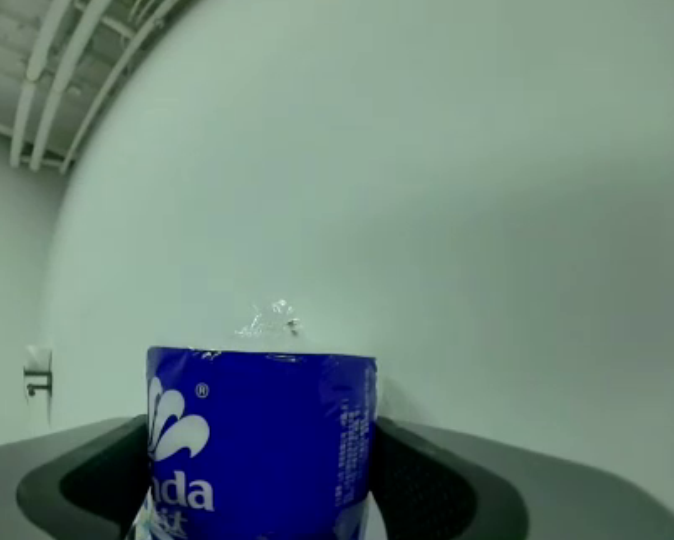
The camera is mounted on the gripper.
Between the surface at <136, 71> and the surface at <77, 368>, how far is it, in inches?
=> 52.6 in
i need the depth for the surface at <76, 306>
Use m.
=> 0.419 m
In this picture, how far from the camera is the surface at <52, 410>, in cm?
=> 43.5 cm
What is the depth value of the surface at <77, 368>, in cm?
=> 34.0 cm
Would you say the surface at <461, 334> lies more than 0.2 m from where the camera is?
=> No
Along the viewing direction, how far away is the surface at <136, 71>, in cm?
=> 80.0 cm
